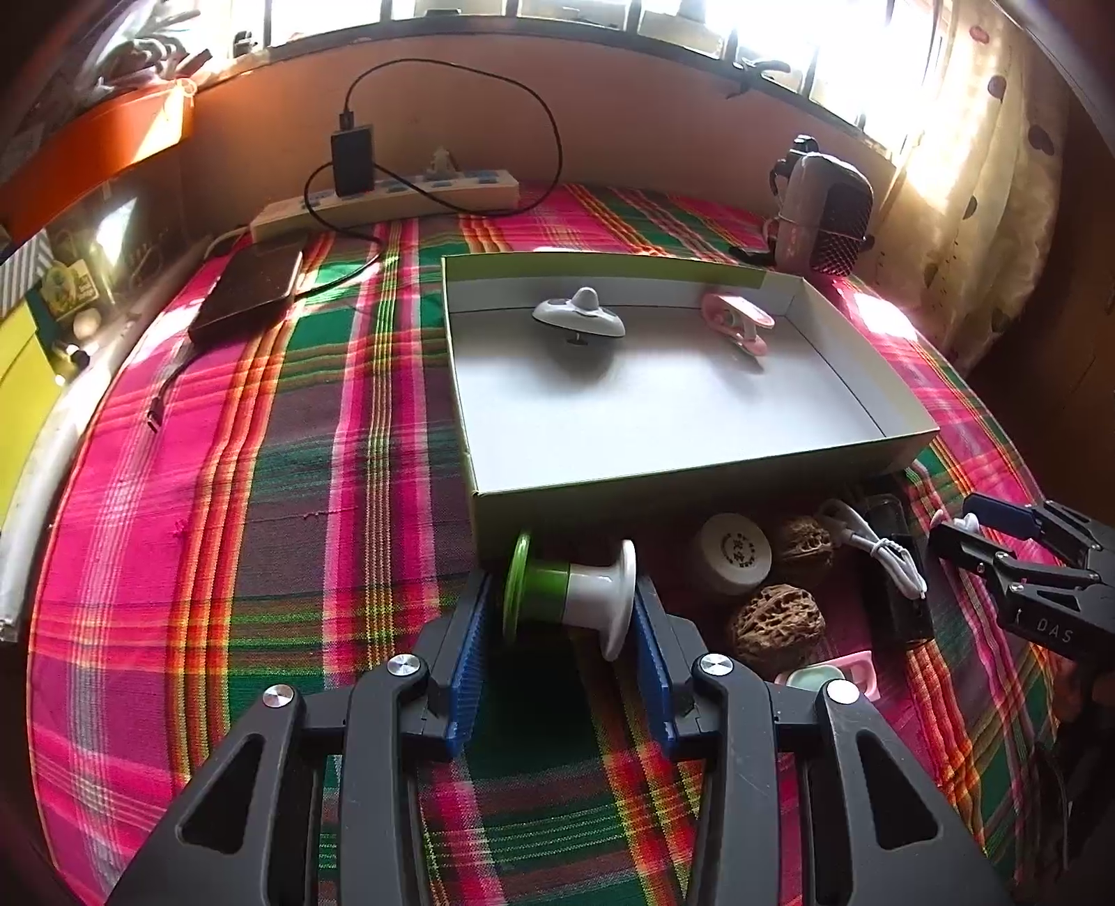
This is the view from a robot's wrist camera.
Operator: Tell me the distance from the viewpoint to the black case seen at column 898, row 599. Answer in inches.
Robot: 4.7 inches
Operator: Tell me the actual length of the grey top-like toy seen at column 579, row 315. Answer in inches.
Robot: 1.4 inches
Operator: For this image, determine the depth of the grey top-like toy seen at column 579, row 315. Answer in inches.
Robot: 7.3 inches
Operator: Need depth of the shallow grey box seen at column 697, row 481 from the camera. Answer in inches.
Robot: 4.9 inches
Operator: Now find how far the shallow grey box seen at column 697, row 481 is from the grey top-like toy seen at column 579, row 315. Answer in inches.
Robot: 4.0 inches
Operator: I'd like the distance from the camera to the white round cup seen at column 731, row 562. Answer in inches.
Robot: 4.8 inches
